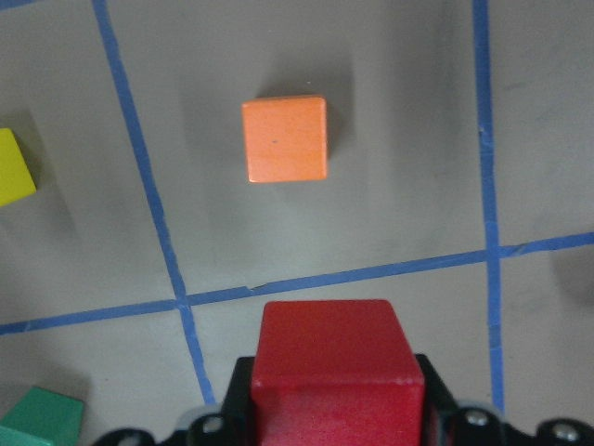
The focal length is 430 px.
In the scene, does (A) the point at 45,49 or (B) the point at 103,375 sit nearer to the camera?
(A) the point at 45,49

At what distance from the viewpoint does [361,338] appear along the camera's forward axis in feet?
0.46

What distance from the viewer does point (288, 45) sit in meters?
0.28

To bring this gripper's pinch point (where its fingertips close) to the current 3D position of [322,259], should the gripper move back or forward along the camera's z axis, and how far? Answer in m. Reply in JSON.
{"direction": "forward", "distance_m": 0.172}

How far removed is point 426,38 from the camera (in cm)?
27.8

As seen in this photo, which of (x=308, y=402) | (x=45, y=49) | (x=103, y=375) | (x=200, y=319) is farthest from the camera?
(x=103, y=375)

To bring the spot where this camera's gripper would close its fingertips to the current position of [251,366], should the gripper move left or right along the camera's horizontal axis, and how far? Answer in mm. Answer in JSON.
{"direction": "left", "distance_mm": 28}

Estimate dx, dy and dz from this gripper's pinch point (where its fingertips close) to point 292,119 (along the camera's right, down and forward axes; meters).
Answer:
(-0.015, -0.119, 0.091)

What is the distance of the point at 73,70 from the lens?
0.963ft

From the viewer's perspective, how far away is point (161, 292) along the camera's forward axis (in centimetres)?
34.7

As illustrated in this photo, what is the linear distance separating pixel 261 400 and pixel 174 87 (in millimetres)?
236

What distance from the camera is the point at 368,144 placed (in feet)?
0.99

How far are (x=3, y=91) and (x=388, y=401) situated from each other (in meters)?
0.33

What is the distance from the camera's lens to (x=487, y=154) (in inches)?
11.84

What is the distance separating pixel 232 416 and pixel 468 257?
259mm

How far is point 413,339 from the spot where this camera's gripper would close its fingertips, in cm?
21.1

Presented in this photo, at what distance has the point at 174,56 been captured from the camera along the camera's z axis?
11.34 inches

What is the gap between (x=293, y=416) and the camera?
0.12 metres

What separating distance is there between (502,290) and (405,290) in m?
0.07

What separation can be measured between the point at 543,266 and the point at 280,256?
0.20 metres

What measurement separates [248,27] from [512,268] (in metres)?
0.26

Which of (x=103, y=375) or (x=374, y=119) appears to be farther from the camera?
(x=103, y=375)

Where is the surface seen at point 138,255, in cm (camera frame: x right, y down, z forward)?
(-12.5, 2.5, 33.8)

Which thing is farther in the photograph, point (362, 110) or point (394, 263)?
point (394, 263)

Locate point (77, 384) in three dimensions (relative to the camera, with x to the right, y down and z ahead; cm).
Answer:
(-19.6, 14.2, 38.2)

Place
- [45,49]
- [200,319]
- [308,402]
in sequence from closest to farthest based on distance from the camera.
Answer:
1. [308,402]
2. [45,49]
3. [200,319]

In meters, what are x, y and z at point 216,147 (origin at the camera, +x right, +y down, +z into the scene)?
(-0.058, -0.055, 0.307)
